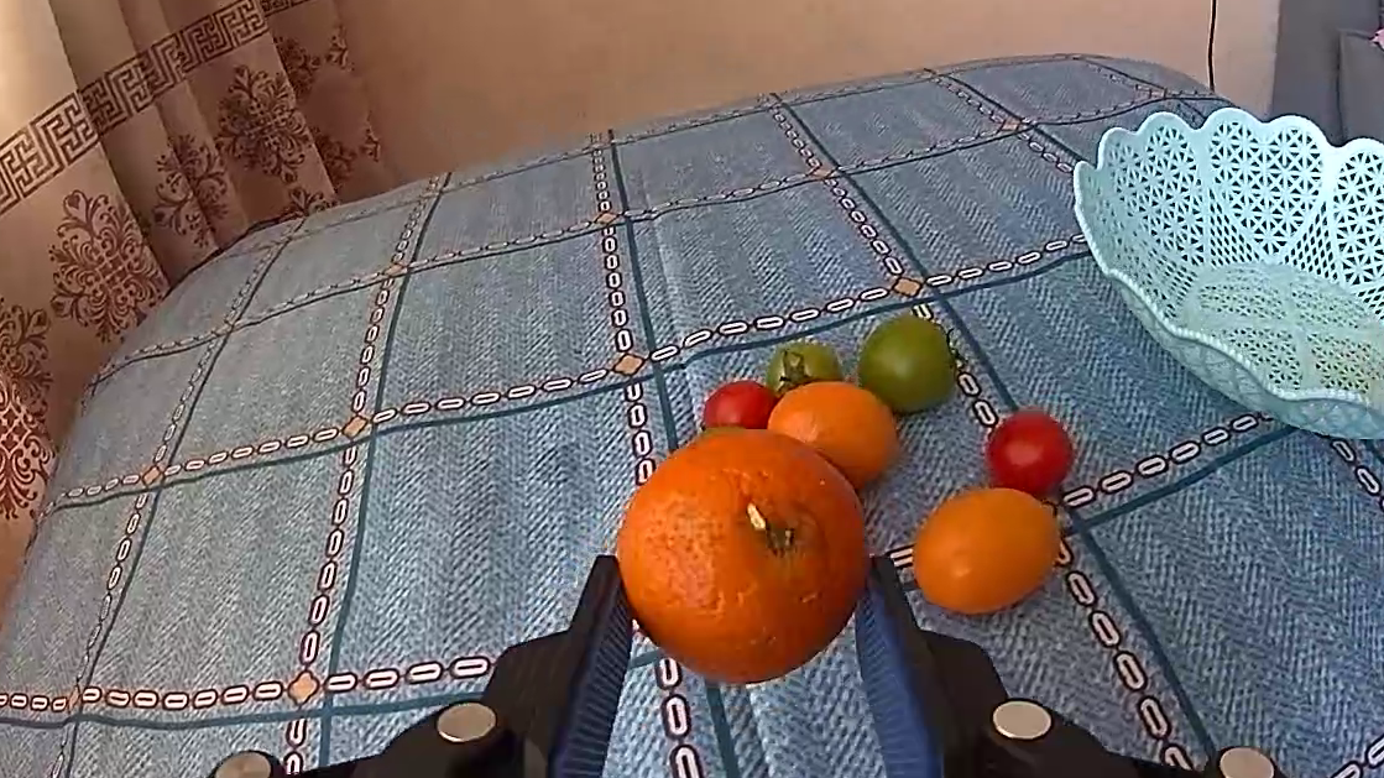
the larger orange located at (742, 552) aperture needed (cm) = 3.6
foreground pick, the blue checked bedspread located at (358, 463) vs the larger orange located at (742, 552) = larger orange
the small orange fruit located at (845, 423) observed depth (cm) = 23.9
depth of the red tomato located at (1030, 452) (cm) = 23.0
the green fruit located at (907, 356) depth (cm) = 26.5
